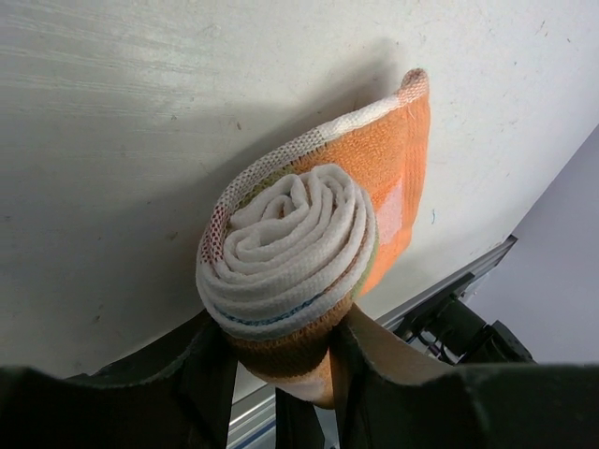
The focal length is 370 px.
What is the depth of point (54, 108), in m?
0.072
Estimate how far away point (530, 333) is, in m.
0.725
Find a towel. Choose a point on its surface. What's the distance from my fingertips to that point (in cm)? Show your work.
Where the fingertips would meet: at (285, 287), depth ≈ 14.8 cm
Towel: at (311, 224), depth ≈ 10.1 cm
Ahead = object depth - fingertip depth = 10.1 - 14.8 = -4.7 cm
Right of the fingertips ≈ 1.0 cm
Down from the fingertips ≈ -2.5 cm
Straight-line distance = sqrt(ahead^2 + right^2 + down^2) = sqrt((-4.7)^2 + 1.0^2 + (-2.5)^2) = 5.4 cm
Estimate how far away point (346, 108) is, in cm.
13.2
